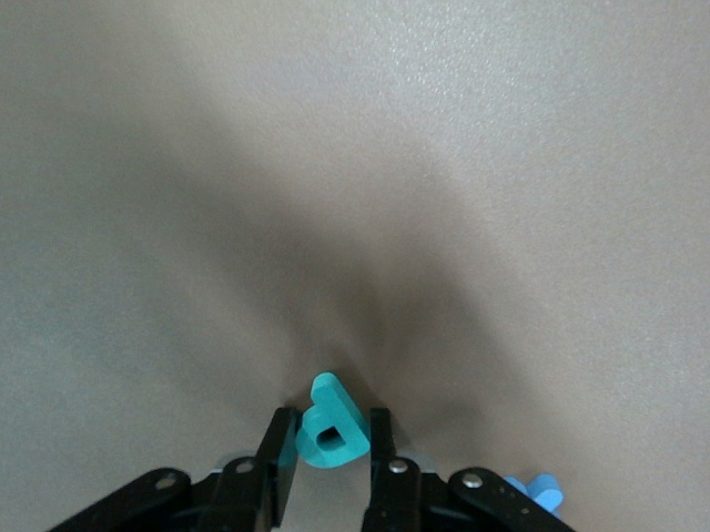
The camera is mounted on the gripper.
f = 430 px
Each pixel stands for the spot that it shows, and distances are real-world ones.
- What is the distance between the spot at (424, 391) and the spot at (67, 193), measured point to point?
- Around 13.8 cm.
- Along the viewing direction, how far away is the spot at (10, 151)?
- The depth is 13.7 cm.
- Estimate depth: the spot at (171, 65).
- About 12.7 cm.
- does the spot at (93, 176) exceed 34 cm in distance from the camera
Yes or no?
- no
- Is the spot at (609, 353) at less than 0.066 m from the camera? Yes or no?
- no
